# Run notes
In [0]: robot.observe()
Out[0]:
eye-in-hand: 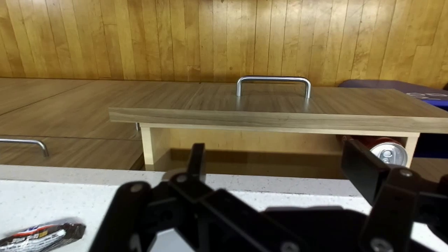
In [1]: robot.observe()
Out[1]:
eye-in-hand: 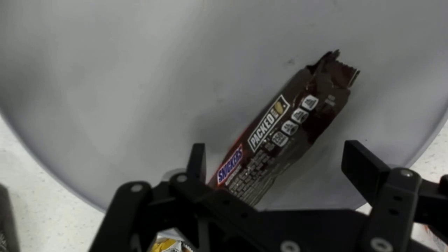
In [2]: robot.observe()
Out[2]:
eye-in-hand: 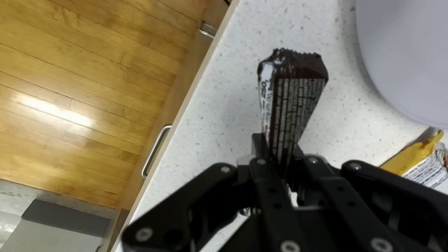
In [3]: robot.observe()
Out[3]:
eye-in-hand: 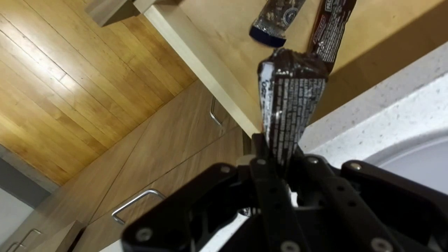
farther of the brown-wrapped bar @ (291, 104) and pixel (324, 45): pixel (324, 45)
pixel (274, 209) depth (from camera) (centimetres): 8.9
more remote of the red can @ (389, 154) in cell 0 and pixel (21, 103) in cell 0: pixel (21, 103) in cell 0
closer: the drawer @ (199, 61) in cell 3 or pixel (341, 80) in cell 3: drawer @ (199, 61) in cell 3
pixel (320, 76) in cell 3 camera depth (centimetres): 11.8
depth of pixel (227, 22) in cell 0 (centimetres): 105.3
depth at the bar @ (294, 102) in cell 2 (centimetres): 12.1
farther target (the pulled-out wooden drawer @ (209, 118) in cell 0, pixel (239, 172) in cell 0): pixel (239, 172) in cell 0
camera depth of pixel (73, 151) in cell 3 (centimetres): 138.9
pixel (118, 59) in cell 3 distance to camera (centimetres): 112.0
